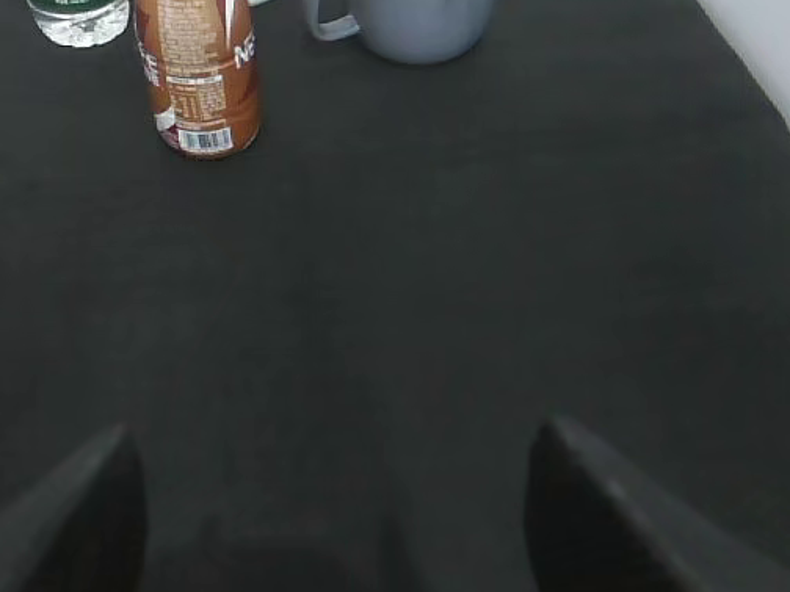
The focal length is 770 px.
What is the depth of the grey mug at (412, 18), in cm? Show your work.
Physical span ~ 10.2 cm
Opposite edges: (304, 18), (489, 18)
Span in the image = 489 - 304 = 185 px
Distance from the camera = focal length * physical span / span in the image = 770 * 10.2 / 185 = 42.5 cm
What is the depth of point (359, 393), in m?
0.302
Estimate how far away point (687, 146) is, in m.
0.379
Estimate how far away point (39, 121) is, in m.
0.398
